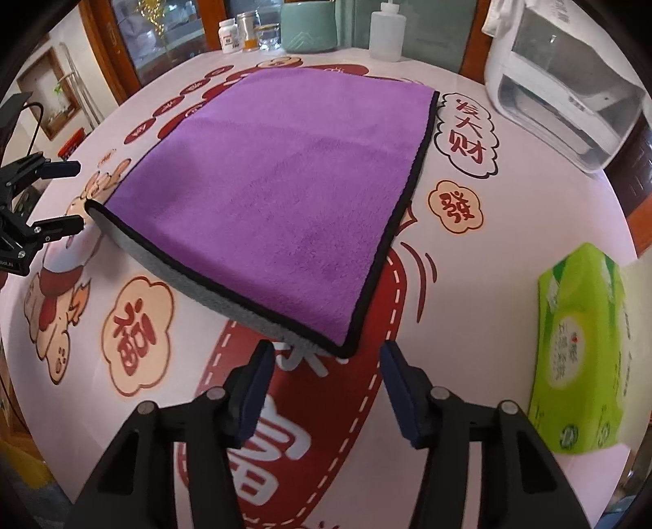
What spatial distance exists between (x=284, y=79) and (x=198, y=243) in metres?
0.27

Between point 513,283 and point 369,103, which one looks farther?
point 369,103

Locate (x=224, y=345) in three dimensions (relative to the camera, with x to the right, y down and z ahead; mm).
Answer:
(-61, 40, 137)

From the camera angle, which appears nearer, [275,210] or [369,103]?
[275,210]

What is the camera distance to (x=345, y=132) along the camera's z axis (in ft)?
0.66

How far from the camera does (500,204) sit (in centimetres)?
17.7

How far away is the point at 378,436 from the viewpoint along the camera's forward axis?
0.381 ft

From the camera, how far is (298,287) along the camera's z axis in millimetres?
146

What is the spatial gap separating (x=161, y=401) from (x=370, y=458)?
133 millimetres

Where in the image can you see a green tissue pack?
(579, 350)

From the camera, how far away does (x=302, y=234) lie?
0.16m

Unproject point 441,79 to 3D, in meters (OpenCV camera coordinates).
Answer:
(0.196, -0.344, 0.289)

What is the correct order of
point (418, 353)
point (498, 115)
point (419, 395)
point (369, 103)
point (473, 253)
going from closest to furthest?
point (419, 395) → point (418, 353) → point (473, 253) → point (369, 103) → point (498, 115)

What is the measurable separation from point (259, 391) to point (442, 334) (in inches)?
4.26

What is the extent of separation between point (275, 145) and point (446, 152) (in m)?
0.16

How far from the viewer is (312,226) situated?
6.39 inches

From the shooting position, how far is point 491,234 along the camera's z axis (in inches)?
6.47

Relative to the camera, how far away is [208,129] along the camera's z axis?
215 millimetres
